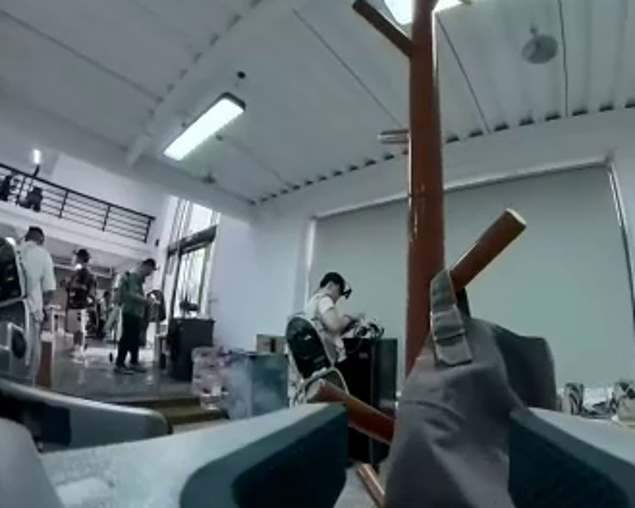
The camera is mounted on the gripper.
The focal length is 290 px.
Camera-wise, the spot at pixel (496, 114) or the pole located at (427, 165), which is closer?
pole located at (427, 165)
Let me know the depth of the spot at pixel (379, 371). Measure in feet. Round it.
7
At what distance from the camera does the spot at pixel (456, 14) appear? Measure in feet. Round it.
4
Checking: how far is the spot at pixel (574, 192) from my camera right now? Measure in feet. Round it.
6
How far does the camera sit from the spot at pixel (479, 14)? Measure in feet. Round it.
4
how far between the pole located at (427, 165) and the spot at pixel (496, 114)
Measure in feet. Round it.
8
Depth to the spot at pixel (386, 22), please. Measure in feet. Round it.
1
